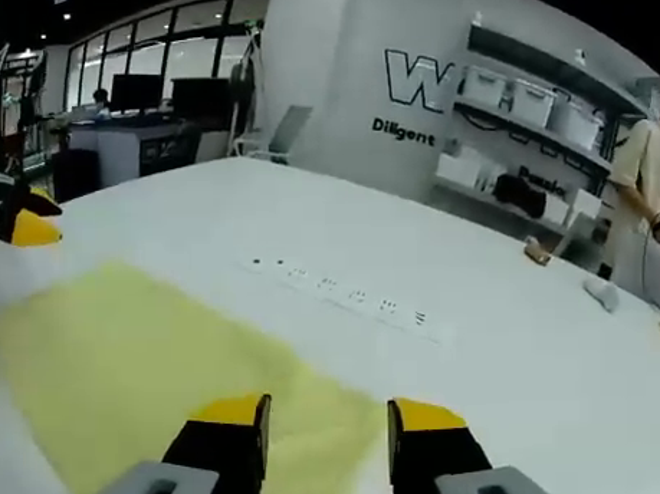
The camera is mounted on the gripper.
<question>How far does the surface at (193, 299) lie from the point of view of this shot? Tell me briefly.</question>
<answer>Roughly 0.31 m.</answer>
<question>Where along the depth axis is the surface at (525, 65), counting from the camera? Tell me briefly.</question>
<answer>Looks like 1.64 m.</answer>
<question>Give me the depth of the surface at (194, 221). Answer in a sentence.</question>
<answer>The camera is 0.48 m from the surface at (194, 221).</answer>
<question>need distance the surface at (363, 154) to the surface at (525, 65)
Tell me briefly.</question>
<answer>Just about 1.59 m.</answer>
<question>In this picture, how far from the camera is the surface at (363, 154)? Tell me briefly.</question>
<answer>Around 2.49 m.</answer>
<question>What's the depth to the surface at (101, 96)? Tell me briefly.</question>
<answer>3.07 m, roughly.</answer>
